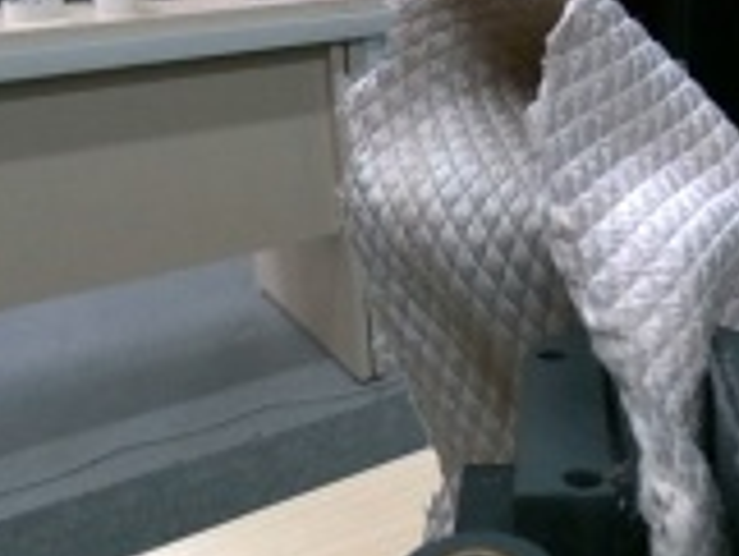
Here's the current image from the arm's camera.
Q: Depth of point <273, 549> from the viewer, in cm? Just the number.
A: 58.4
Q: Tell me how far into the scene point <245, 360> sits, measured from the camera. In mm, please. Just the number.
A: 2162
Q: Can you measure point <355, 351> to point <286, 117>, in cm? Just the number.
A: 50.4
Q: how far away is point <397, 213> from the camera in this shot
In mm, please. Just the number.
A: 131
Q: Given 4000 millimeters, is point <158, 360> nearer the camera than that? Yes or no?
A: yes
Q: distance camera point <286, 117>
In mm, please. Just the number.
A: 1751
